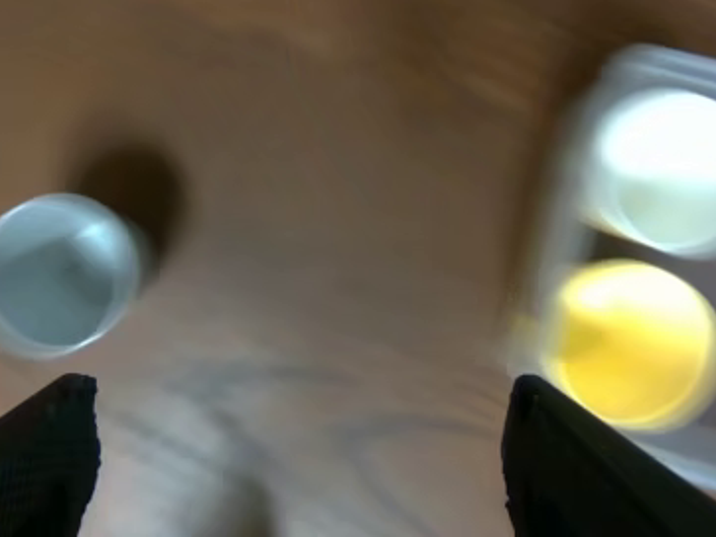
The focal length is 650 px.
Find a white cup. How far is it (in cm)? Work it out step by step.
Position in the image: (677, 192)
Endpoints: (657, 249), (707, 97)
Size in the image = √((707 - 657)² + (249 - 97)²) = 160 px
True size ≈ 7.6 cm
Distance from the camera = focal length × true size / size in the image = 650 × 7.6 / 160 = 30.9 cm
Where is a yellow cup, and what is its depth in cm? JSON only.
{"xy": [634, 350], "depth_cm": 31.8}
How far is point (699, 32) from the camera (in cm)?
39.4
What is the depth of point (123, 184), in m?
0.402
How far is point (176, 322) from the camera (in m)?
0.395
